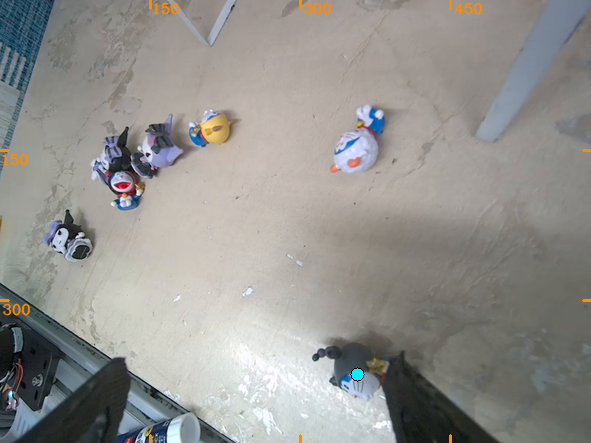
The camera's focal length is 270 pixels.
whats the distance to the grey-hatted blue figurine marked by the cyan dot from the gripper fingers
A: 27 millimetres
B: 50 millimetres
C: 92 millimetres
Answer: C
